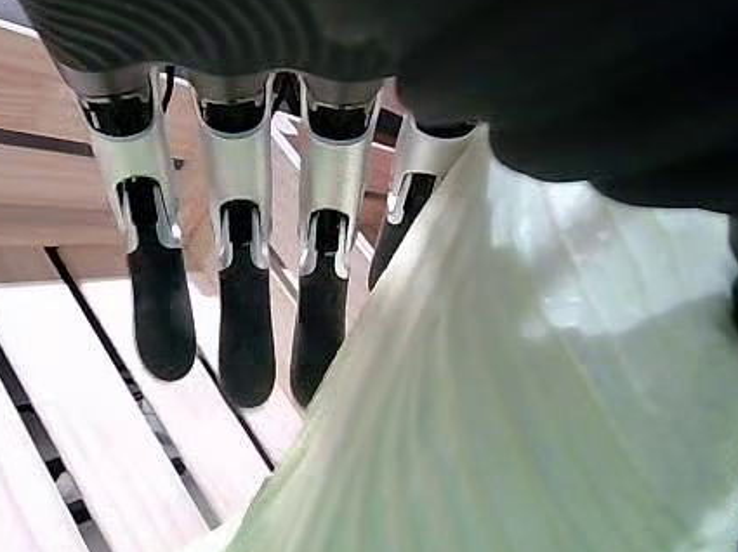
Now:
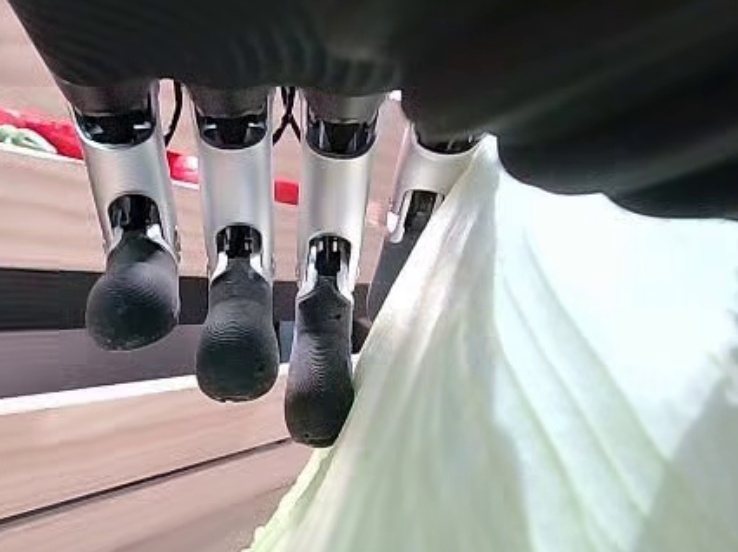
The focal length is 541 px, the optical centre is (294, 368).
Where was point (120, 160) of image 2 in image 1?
moved
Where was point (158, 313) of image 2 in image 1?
moved
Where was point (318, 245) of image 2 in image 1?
moved
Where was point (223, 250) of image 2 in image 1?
moved
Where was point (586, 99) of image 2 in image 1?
on the gripper
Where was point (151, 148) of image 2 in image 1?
on the gripper
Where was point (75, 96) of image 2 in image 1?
on the gripper
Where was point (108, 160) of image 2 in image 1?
moved
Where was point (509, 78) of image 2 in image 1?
on the gripper
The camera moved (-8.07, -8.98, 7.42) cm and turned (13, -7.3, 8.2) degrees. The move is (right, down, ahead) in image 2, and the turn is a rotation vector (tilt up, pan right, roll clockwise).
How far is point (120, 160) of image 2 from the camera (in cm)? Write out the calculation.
In image 1: it moved, so can't triangulate
Estimated depth ≈ 11.7 cm
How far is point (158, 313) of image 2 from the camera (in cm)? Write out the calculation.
In image 1: it moved, so can't triangulate
Estimated depth ≈ 11.1 cm
